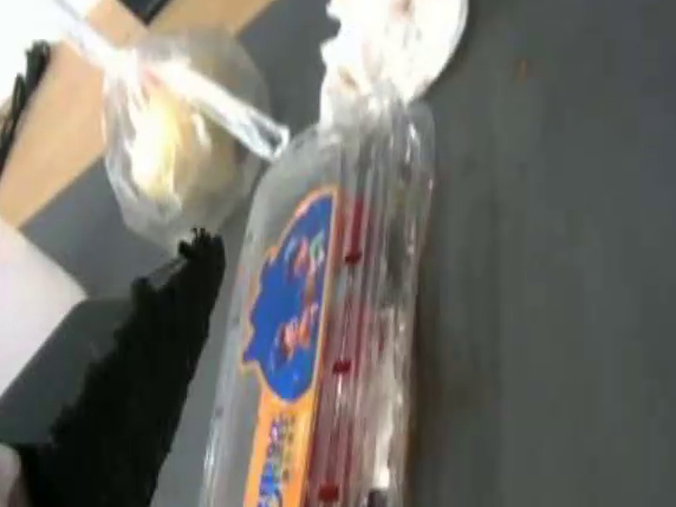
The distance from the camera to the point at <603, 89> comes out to 23.4 cm.
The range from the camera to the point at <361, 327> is 22.8 cm.
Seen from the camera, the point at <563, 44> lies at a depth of 25.7 cm.
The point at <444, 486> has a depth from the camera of 22.4 cm.
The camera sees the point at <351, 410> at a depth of 21.6 cm.
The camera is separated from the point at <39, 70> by 89.0 cm.
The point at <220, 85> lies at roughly 35.2 cm from the camera.
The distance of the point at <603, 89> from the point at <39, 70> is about 86.3 cm.
